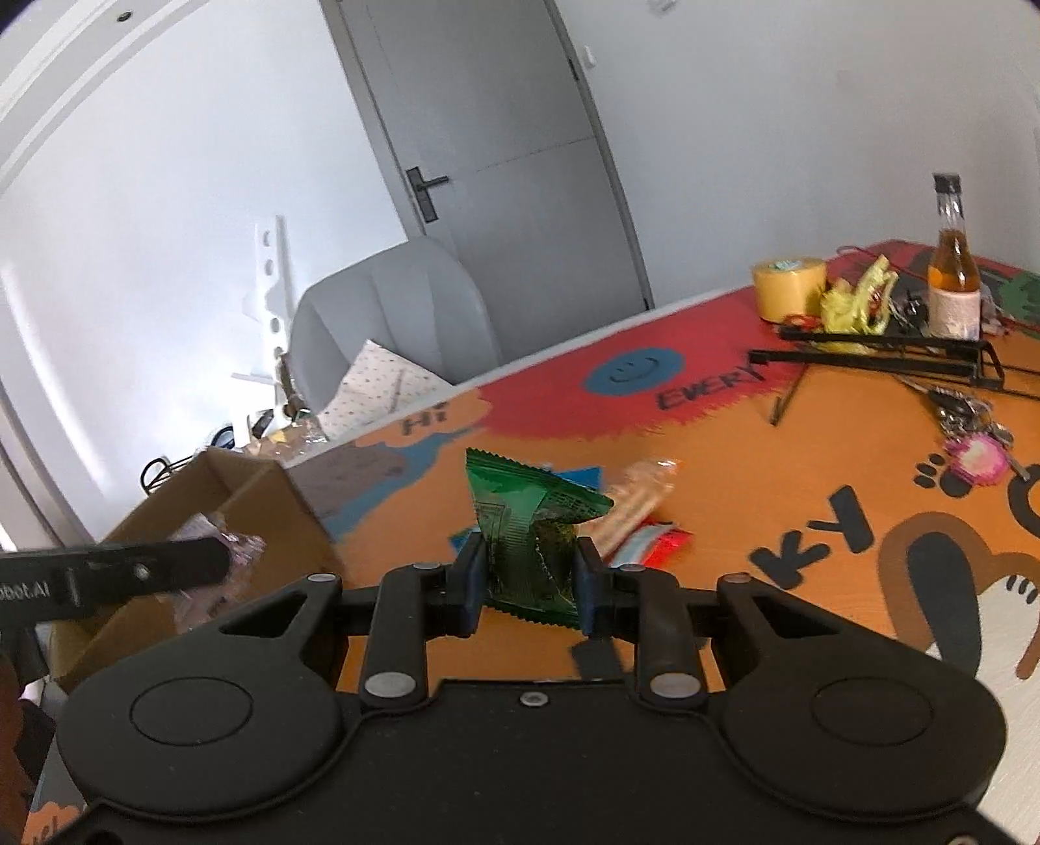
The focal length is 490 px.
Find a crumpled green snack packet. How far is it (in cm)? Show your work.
Position in the image: (530, 527)
Edge pixels: (502, 609), (542, 469)
Size in the image = sqrt((542 - 502)^2 + (609 - 469)^2) = 146 px
True size ≈ 4.2 cm
Distance = focal length * true size / size in the image = 490 * 4.2 / 146 = 14.1 cm
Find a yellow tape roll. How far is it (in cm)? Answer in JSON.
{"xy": [787, 290], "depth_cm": 40.8}
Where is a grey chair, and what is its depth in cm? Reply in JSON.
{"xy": [397, 319], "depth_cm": 108.9}
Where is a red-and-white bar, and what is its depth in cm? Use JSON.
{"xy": [650, 546], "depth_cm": 23.3}
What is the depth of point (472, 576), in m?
0.104
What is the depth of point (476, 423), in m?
0.463
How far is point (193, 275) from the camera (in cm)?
161.6
